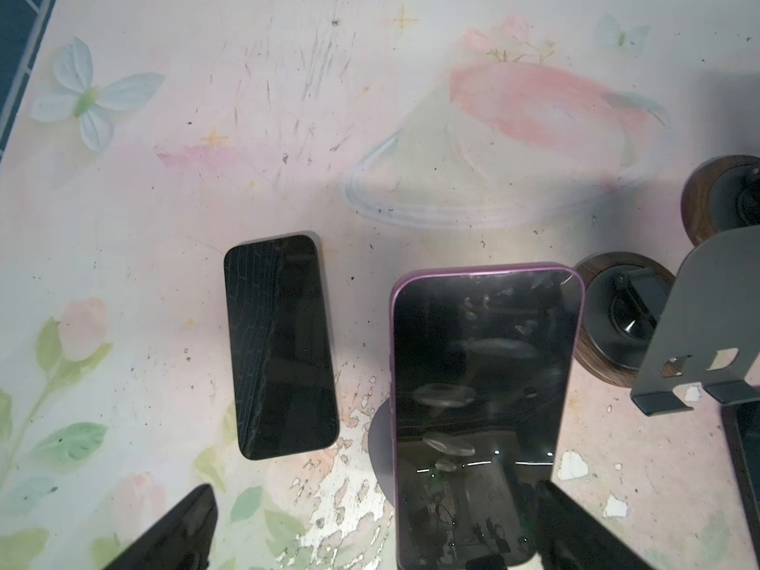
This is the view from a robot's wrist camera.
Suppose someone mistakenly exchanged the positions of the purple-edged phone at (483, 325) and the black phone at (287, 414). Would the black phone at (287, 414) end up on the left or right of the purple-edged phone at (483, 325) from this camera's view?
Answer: Right
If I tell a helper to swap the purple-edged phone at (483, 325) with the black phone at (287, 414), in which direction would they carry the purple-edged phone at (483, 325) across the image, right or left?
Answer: Left
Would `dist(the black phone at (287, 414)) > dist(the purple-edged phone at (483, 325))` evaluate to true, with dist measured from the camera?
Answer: Yes
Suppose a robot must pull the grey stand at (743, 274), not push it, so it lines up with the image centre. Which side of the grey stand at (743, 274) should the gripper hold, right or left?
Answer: Left
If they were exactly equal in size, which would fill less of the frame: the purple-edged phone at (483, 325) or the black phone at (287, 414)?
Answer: The black phone
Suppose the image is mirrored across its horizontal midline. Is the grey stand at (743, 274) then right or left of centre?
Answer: Right
